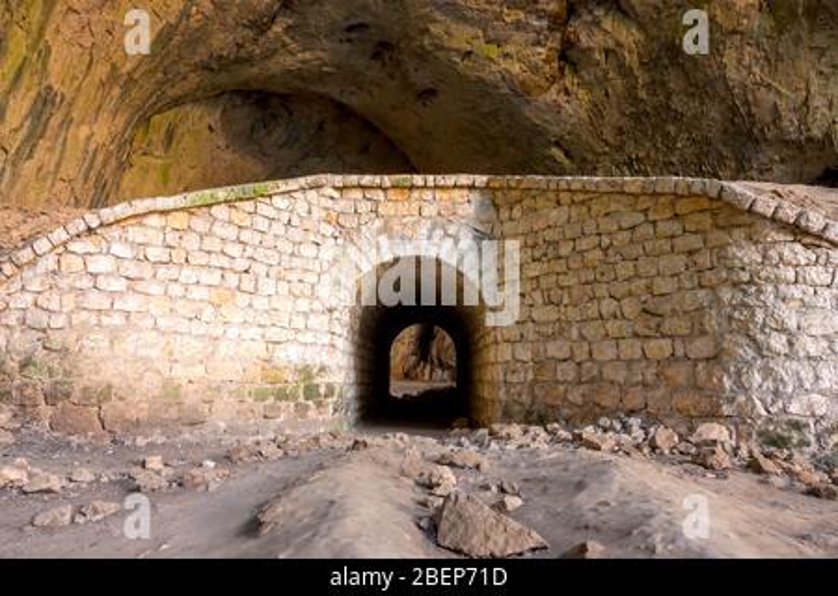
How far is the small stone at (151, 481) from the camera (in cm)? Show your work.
Edges: (129, 476), (169, 483)
Actual size ≈ 27.3 cm
Size in pixels = √((169 - 129)² + (483 - 476)²) = 41 px
Focal length ≈ 560 px
Distance = focal length · actual size / size in pixels = 560 · 27.3 / 41 = 372.9 cm
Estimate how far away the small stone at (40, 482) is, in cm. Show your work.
Edges: (23, 484), (64, 484)
Actual size ≈ 27.8 cm
Size in pixels = 64 - 23 = 41 px
Distance = focal length · actual size / size in pixels = 560 · 27.8 / 41 = 379.7 cm
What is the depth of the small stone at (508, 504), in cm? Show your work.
Edges: (496, 503), (523, 503)
Actual size ≈ 15.5 cm
Size in pixels = 523 - 496 = 27 px
Distance = focal length · actual size / size in pixels = 560 · 15.5 / 27 = 321.5 cm
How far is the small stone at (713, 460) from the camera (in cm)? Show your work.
Edges: (694, 459), (731, 459)
Actual size ≈ 29.1 cm
Size in pixels = 731 - 694 = 37 px
Distance = focal length · actual size / size in pixels = 560 · 29.1 / 37 = 440.4 cm
